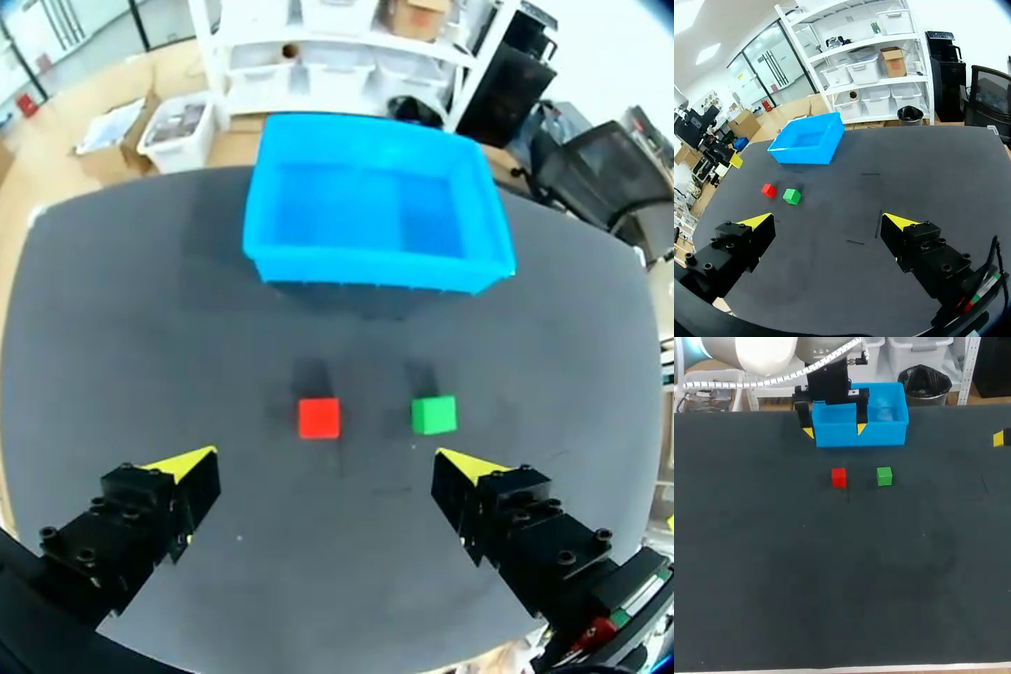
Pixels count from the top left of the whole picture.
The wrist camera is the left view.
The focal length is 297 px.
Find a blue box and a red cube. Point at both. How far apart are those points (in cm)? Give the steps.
Blue box: at (377, 263), depth ≈ 22.6 cm
Red cube: at (318, 418), depth ≈ 22.5 cm
Gap in the image plane ≈ 12.9 cm
Depth gap = 22.6 - 22.5 = 0.1 cm
Straight-line distance = sqrt(gap in the image plane^2 + depth gap^2) = sqrt(12.9^2 + 0.1^2) = 12.9 cm
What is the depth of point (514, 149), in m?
1.144
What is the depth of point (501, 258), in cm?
22.3
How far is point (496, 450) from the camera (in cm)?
25.9
